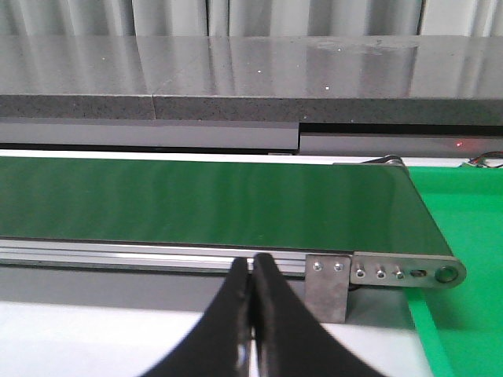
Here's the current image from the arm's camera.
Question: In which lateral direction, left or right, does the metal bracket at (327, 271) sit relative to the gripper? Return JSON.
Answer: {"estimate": "right"}

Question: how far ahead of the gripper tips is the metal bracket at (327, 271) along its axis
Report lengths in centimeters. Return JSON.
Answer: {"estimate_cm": 15.6}

